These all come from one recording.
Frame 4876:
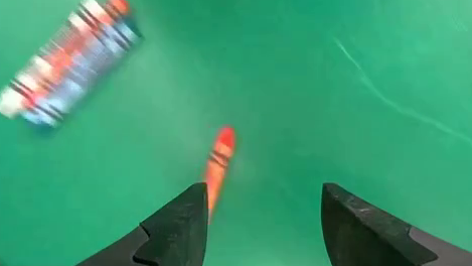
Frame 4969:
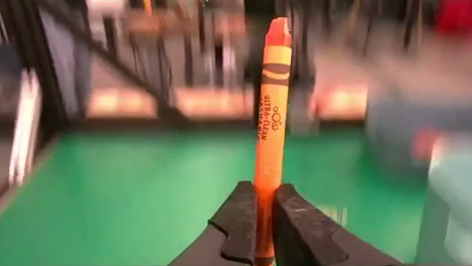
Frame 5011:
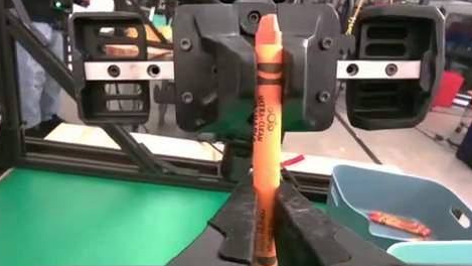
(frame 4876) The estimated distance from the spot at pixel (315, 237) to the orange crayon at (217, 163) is 0.066 m.
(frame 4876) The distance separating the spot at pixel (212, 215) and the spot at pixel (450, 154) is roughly 0.129 m.
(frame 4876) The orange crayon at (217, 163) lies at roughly 0.184 m from the camera.
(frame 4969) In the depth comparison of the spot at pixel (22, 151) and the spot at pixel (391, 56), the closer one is the spot at pixel (22, 151).
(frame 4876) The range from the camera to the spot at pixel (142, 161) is 0.193 m.
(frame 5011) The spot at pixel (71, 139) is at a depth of 0.615 m.
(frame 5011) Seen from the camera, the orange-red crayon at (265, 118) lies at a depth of 0.098 m.
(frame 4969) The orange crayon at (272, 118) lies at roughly 0.098 m from the camera.
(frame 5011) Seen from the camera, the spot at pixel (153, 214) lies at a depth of 0.471 m.
